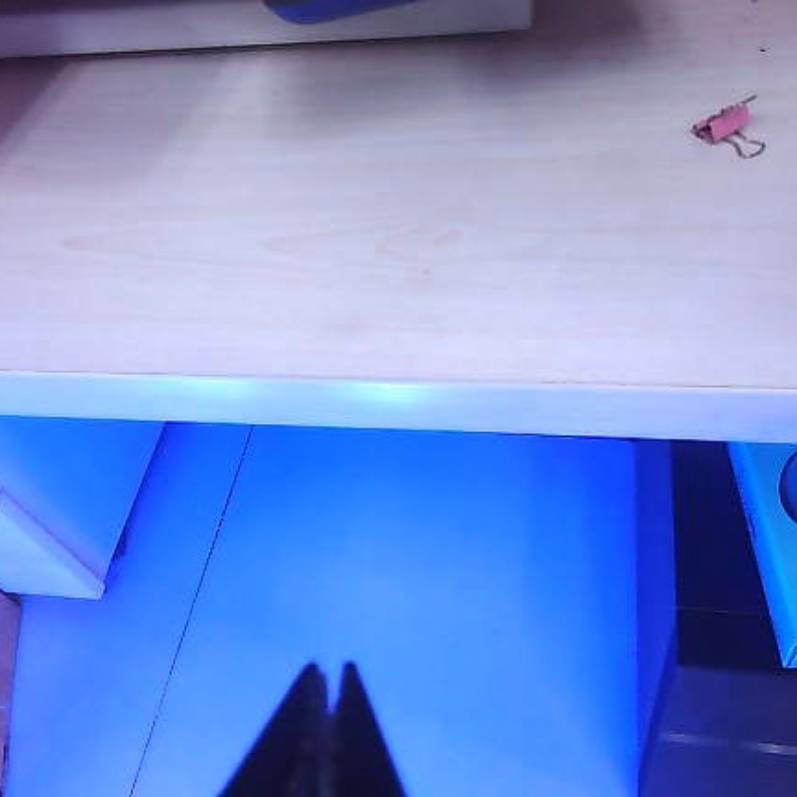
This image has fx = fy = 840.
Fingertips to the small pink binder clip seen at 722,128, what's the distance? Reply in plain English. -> roughly 24.5 centimetres
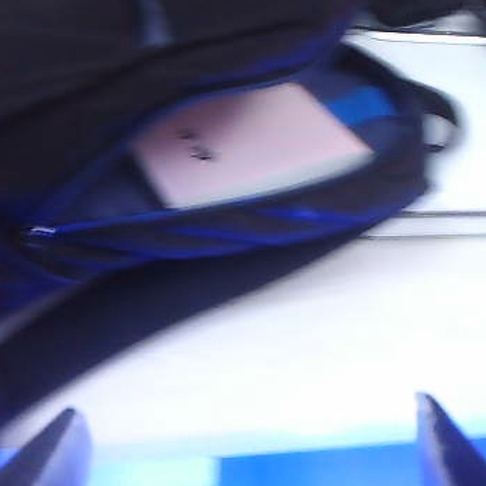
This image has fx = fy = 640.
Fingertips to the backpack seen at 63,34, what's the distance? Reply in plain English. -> roughly 39.8 centimetres
